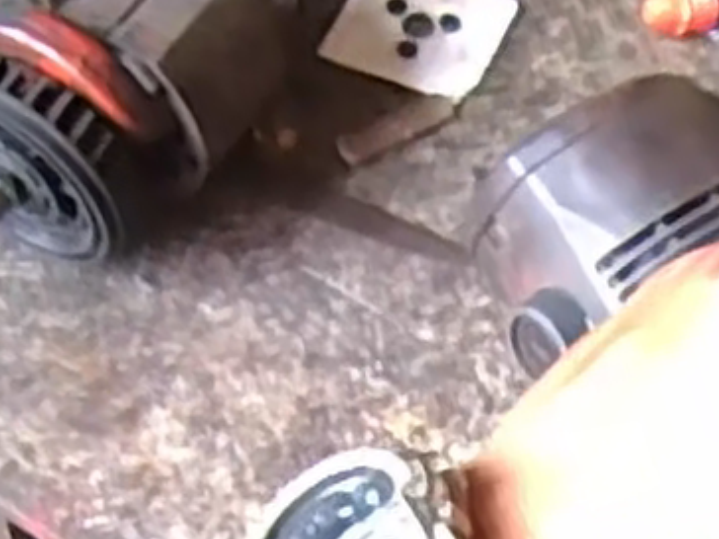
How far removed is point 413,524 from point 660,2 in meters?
0.32

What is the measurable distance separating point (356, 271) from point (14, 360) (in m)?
0.12

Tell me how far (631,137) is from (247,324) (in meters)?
0.14

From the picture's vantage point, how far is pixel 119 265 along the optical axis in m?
0.47

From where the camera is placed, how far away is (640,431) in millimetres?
289

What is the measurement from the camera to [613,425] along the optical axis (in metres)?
0.29

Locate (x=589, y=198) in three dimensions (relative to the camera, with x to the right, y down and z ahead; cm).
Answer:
(6.1, -1.9, 39.1)

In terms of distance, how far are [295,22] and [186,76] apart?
0.10m

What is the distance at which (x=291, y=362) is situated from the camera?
1.508ft

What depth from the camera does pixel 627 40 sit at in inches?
21.40

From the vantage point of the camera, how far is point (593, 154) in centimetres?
39.3

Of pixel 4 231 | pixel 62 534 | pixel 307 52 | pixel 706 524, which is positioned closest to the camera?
pixel 706 524

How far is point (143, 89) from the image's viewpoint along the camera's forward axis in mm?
419

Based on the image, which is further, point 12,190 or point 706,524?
point 12,190

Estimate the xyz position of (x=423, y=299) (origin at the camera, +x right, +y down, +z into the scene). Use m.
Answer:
(0.021, 0.010, 0.477)

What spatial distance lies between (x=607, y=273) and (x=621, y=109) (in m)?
0.05

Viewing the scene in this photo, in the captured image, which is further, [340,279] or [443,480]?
[340,279]

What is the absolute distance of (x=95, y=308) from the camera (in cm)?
46.1

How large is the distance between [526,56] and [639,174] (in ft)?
0.51

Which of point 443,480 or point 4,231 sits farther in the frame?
point 4,231

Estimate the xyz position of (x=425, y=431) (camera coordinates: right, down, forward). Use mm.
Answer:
(20, 50, 452)

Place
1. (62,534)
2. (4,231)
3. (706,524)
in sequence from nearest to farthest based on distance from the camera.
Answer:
1. (706,524)
2. (62,534)
3. (4,231)

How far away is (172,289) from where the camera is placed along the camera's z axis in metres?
0.47
